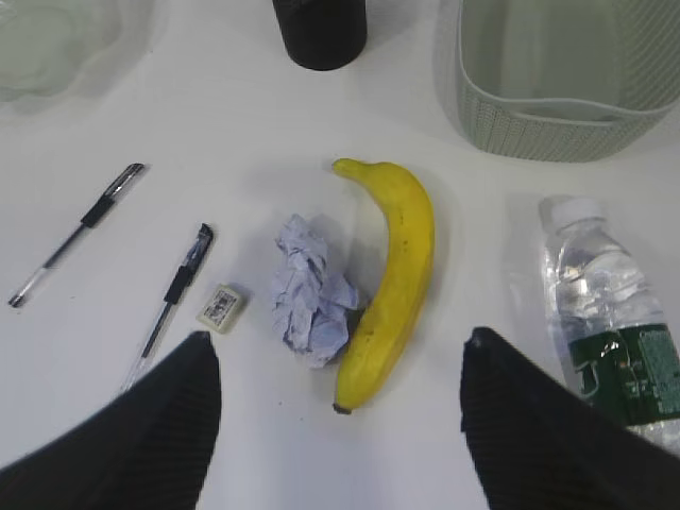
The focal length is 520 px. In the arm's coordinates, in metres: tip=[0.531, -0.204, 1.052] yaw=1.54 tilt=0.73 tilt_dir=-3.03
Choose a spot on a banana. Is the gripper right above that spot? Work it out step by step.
Banana: pixel (393, 277)
Going straight down, the gripper lands at: (378, 373)
Error right in the image: about 0.013 m
Error up in the image: about 0.064 m
Image right, in the arm's axes = (cos(yaw), sin(yaw)) = (cos(1.54), sin(1.54)) = (0.031, 1.000)
Image up, in the arm's axes = (-sin(yaw), cos(yaw)) = (-1.000, 0.031)
Move = error right * image right + error up * image up = 0.013 * (0.031, 1.000) + 0.064 * (-1.000, 0.031) = (-0.064, 0.015) m
Goal = tip + move = (0.531, -0.204) + (-0.064, 0.015) = (0.467, -0.189) m
Length of the move = sqrt((-0.064)^2 + 0.015^2) = 0.066 m
Lined up (within 0.02 m)? 0.066 >= 0.02, so no
